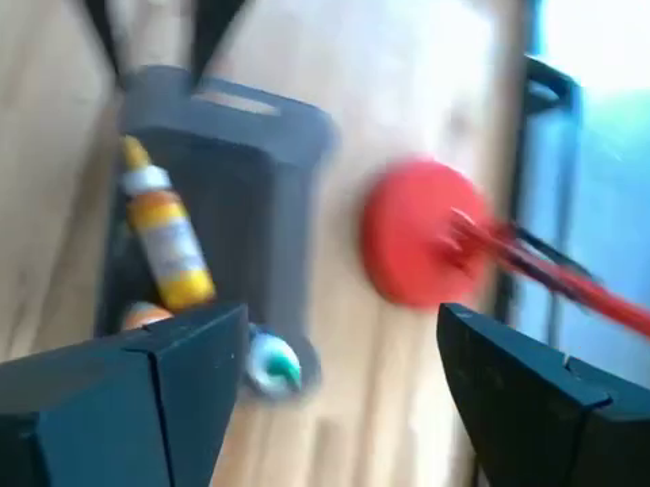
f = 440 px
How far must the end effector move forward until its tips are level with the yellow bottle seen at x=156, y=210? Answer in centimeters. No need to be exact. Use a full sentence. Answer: The remaining forward travel before the fingers are even with the yellow bottle seen at x=156, y=210 is 19 centimeters.
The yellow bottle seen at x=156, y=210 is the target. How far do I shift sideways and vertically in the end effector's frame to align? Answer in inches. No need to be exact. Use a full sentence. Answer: To line the gripper up with the yellow bottle seen at x=156, y=210 in its own frame, it should move 4 inches to the left and 1 inch down.
